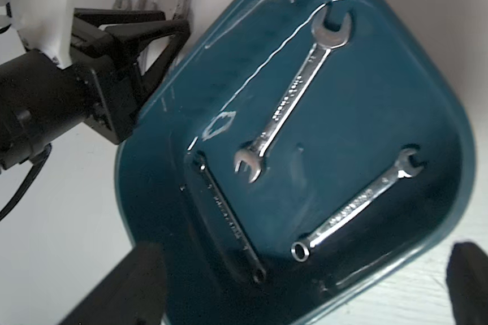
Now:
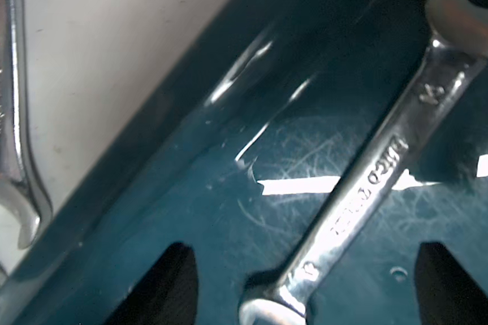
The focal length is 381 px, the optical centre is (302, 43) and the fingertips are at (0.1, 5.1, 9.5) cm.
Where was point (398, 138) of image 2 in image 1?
[299, 76]
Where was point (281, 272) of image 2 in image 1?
[254, 140]
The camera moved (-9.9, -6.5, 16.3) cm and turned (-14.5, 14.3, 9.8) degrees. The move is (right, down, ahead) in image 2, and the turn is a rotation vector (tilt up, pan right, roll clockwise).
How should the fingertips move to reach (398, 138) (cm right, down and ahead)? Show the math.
Same point in image 1: (299, 76)
Lens distortion: small
With the camera's turn undone = (299, 76) rotated by (14.5, -14.3, -9.8) degrees = (199, -13)
Disparity in x = 199 - 398 = -199 px
Pixels from centre = 199 - 302 = -103 px
Depth = (focal length * move right - pixels from centre * move ahead) / disparity = (381 * (-9.9) - (-103) * 16.3) / (-199) = (-3771.9 - (-1678.9)) / (-199) = -2093 / (-199) = 10.5 cm
Right of the camera: about 2.6 cm
Down from the camera: about 2.4 cm
From the fingertips = (right, down, depth) - fingertips = (2.6, 2.4, 10.5) - (0.1, 5.1, 9.5) = (2.5, -2.7, 1.0) cm
Between the fingers? no
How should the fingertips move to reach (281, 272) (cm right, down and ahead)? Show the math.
Same point in image 1: (254, 140)
Lens distortion: small
With the camera's turn undone = (254, 140) rotated by (14.5, -14.3, -9.8) degrees = (166, 59)
Disparity in y = 59 - 272 = -213 px
Pixels from centre = 59 - 43 = 16 px
Depth = (focal length * move down - pixels from centre * move ahead) / disparity = (381 * (-6.5) - 16 * 16.3) / (-213) = (-2476.5 - 260.8) / (-213) = -2737.3 / (-213) = 12.9 cm
Right of the camera: about -0.7 cm
Down from the camera: about 7.2 cm
From the fingertips = (right, down, depth) - fingertips = (-0.7, 7.2, 12.9) - (0.1, 5.1, 9.5) = (-0.8, 2.1, 3.4) cm
Between the fingers? no
